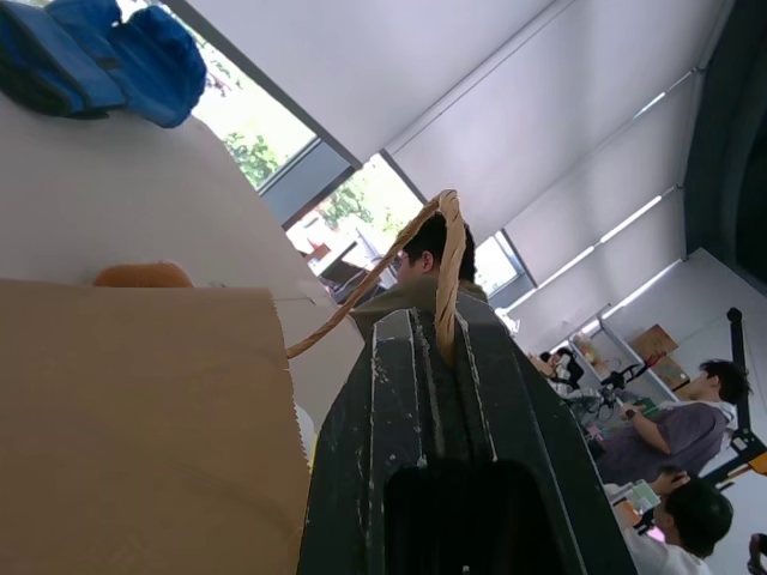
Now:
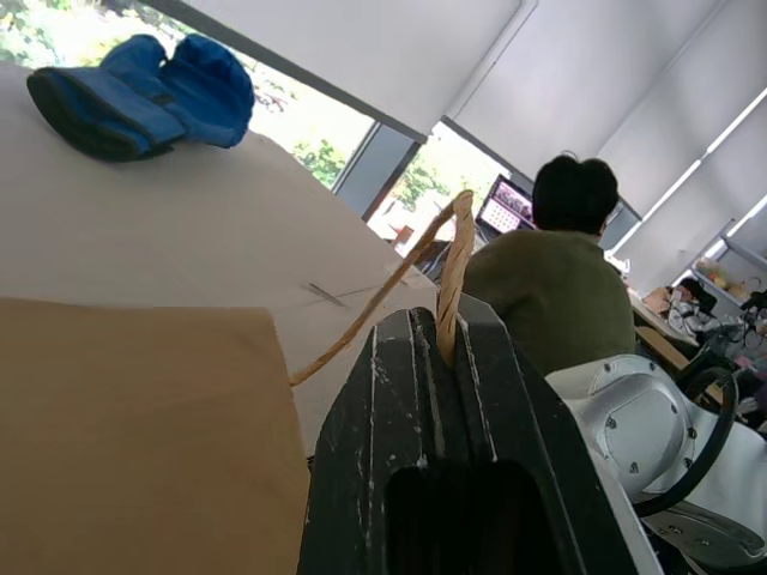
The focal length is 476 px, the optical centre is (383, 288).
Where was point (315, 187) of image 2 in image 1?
[245, 184]
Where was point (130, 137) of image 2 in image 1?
[64, 92]
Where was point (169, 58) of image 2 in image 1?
[123, 21]
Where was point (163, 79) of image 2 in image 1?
[112, 41]
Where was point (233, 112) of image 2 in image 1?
[179, 94]
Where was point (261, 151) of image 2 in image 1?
[199, 138]
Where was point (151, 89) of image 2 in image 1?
[97, 48]
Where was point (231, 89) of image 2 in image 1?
[183, 72]
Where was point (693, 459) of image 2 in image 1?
hidden
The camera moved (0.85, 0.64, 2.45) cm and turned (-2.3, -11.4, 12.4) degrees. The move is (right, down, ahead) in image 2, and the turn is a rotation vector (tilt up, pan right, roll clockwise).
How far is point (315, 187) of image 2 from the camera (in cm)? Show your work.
Match in image 1: (245, 184)
Lens distortion: small
Corrected for the turn = (245, 184) rotated by (2.3, 11.4, -12.4) degrees = (322, 190)
Parallax in x = 322 − 315 = 7 px, too small to triangulate
Depth ≈ 84.2 cm
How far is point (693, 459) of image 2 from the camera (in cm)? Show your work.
Match in image 1: hidden, so can't triangulate
Depth ≈ 24.4 cm
